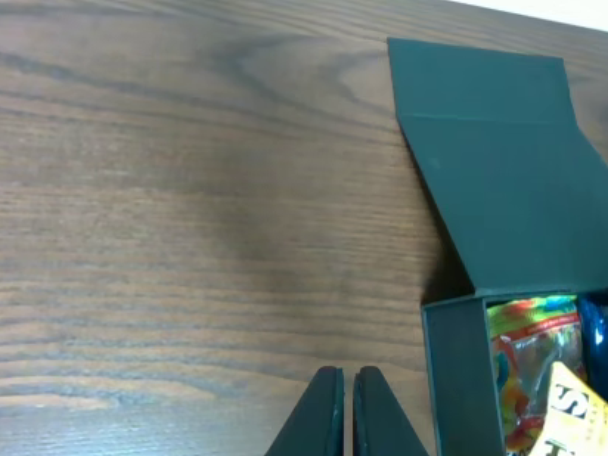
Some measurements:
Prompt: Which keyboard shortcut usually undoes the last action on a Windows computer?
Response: Ctrl+Z

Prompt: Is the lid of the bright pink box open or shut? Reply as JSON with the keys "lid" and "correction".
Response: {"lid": "open", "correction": "The box is dark green, not bright pink."}

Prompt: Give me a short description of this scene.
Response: An open dark green box sits at the right side of a wooden surface with visible grain. Inside it are colourful plastic packets, and a pale yellow item with dark lettering is at the front. Two dark gripper fingers reach in from the bottom edge, and most of the surface is bare.

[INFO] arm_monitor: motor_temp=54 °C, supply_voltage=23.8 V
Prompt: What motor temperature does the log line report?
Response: 54 °C

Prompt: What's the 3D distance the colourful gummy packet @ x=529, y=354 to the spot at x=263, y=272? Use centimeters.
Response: 21.3 cm

